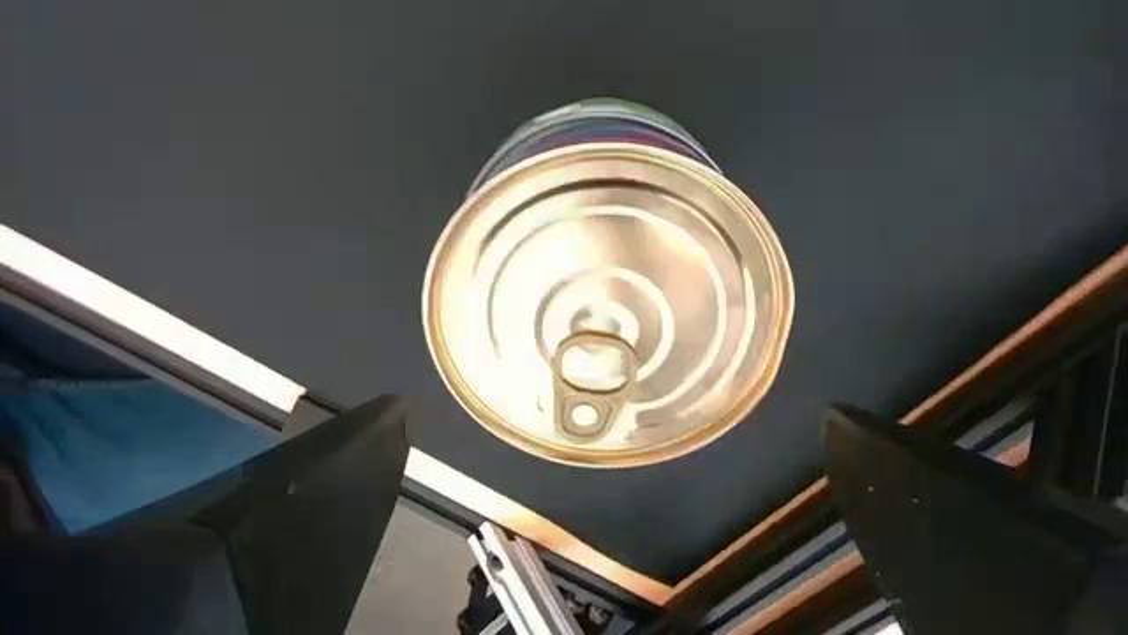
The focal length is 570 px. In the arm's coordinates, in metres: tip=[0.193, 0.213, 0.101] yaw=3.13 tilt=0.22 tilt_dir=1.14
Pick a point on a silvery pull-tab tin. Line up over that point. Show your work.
Silvery pull-tab tin: pixel (608, 293)
Going straight down, the gripper lands at: (620, 332)
Gap right in the picture ≈ -0.003 m
Gap up in the picture ≈ 0.010 m
Picture right, in the arm's axes = (cos(yaw), sin(yaw)) = (cos(3.13), sin(3.13)) = (-1.000, 0.012)
Picture up, in the arm's axes = (-sin(yaw), cos(yaw)) = (-0.012, -1.000)
Move = gap right × picture right + gap up × picture up = -0.003 × (-1.000, 0.012) + 0.010 × (-0.012, -1.000) = (0.003, -0.010) m
New position = tip + move = (0.193, 0.213) + (0.003, -0.010) = (0.196, 0.203) m
Distance to move = √(0.003² + (-0.010)²) = 0.010 m
Lined up already (within 0.02 m)? 0.010 < 0.02, so yes
